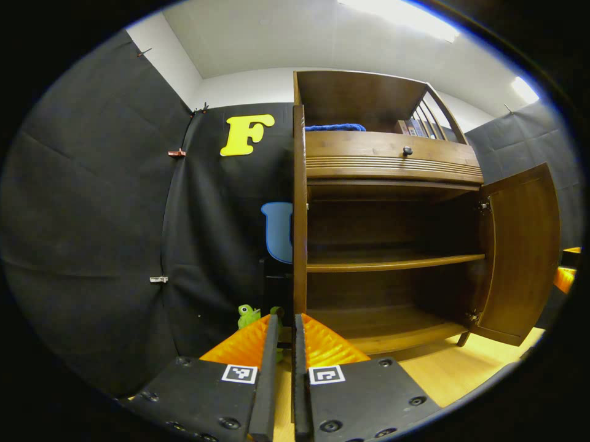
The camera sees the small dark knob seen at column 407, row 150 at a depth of 42.4 centimeters.
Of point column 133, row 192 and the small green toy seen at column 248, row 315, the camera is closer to the small green toy seen at column 248, row 315.
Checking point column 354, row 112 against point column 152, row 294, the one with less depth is point column 152, row 294.
